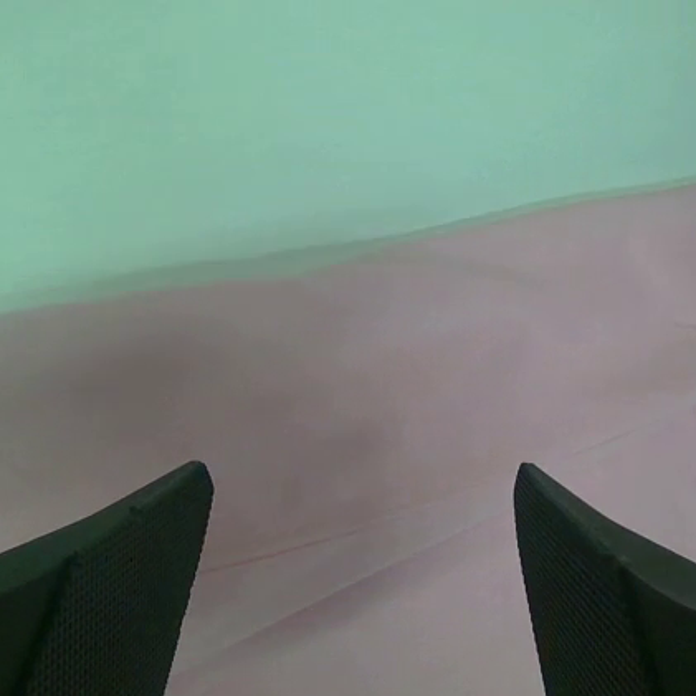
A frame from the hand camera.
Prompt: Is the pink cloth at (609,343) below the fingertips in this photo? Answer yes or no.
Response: No.

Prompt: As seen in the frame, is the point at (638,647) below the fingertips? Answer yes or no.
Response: Yes.

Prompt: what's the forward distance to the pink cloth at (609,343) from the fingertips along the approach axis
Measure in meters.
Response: 0.127 meters or so.

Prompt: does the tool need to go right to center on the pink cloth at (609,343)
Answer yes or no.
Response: yes

